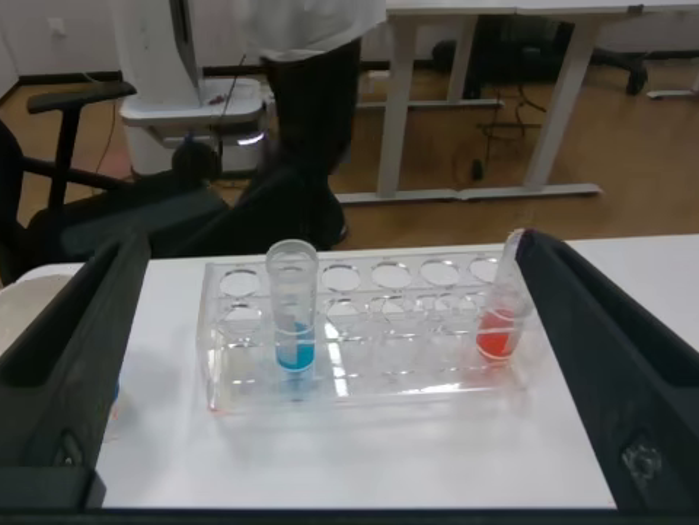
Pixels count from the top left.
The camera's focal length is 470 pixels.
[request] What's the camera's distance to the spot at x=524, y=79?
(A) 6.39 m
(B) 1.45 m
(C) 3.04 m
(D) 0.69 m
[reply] C
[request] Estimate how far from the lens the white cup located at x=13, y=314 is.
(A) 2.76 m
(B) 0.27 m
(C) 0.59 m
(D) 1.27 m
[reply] B
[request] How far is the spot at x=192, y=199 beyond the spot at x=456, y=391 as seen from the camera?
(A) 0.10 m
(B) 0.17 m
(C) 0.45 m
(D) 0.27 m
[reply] D
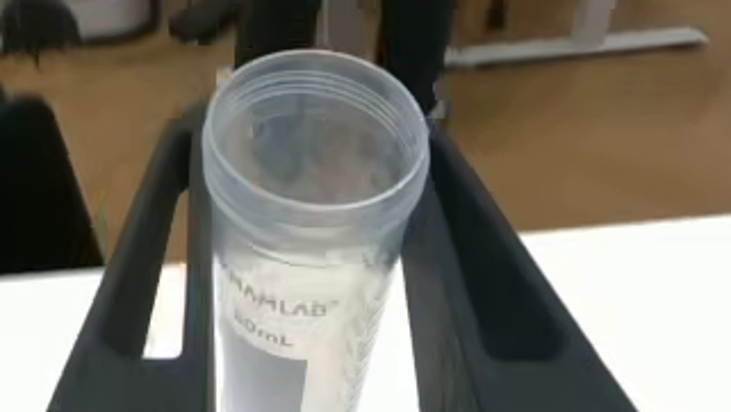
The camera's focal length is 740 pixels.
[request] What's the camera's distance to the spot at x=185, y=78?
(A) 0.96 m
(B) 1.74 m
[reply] B
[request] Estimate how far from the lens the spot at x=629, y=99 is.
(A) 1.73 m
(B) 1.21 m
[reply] A
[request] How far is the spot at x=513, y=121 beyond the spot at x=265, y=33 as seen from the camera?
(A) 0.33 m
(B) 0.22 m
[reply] A
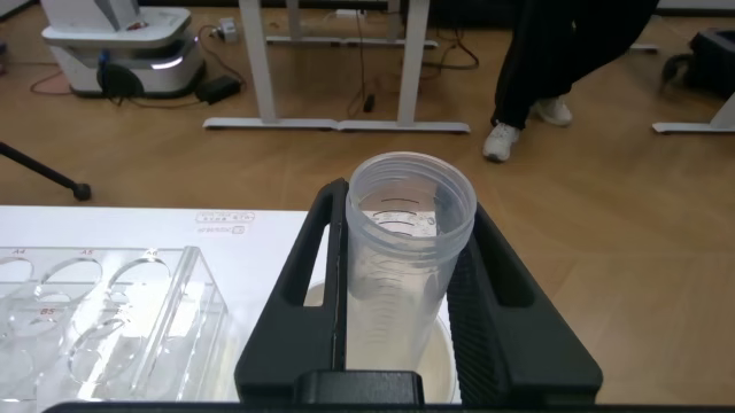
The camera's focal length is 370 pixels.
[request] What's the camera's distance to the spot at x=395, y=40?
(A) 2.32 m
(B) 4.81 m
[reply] A
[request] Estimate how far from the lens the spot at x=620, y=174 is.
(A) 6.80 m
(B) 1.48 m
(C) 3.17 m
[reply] B
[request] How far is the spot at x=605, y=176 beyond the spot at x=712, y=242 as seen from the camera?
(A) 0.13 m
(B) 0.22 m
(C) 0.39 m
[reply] B
